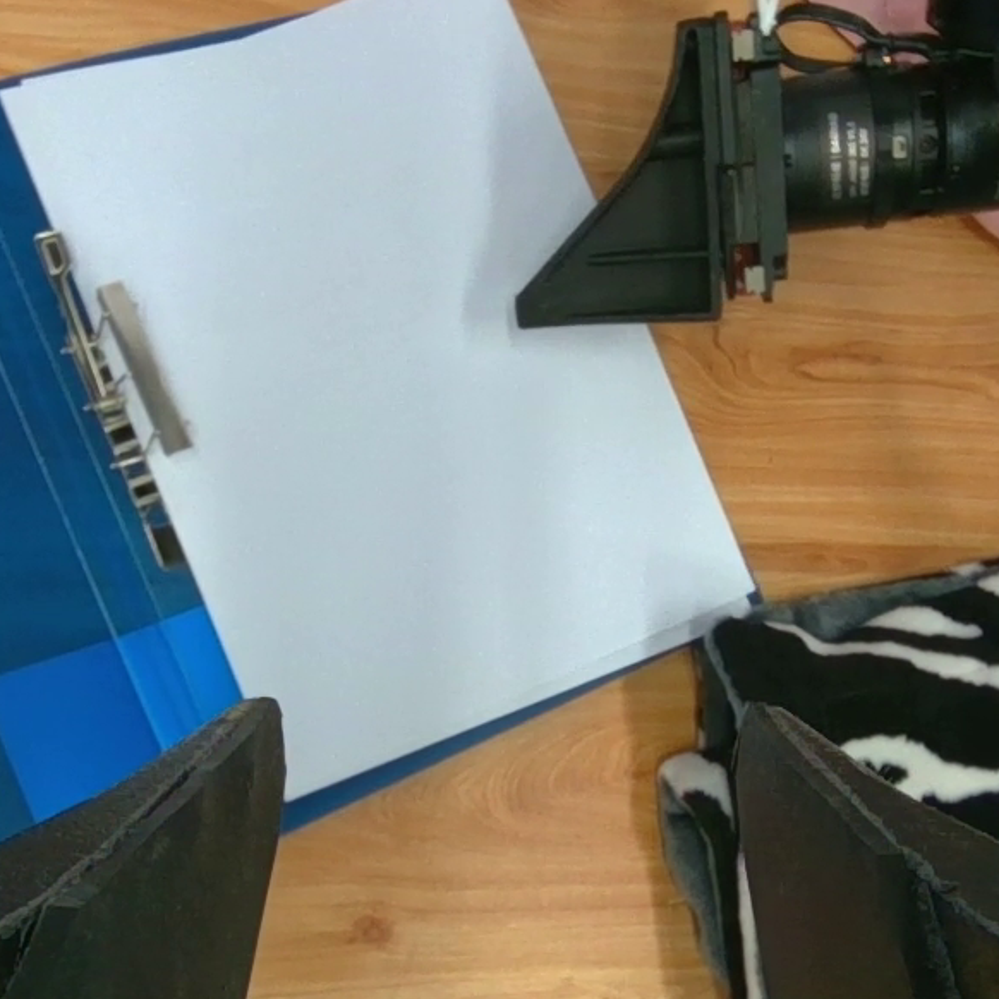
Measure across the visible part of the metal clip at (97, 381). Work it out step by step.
True size ≈ 14.0 cm
Edges: (41, 234), (170, 569)
Size in the image = √((170 − 41)² + (569 − 234)²) = 359 px
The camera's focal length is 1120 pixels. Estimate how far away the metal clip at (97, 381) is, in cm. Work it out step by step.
Depth = focal length × true size / size in the image = 1120 × 14.0 / 359 = 43.7 cm
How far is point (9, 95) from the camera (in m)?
0.438
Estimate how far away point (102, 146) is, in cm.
44.5
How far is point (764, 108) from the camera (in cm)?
38.4
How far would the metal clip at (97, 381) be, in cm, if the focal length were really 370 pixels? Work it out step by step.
Depth = focal length × true size / size in the image = 370 × 14.0 / 359 = 14.4 cm
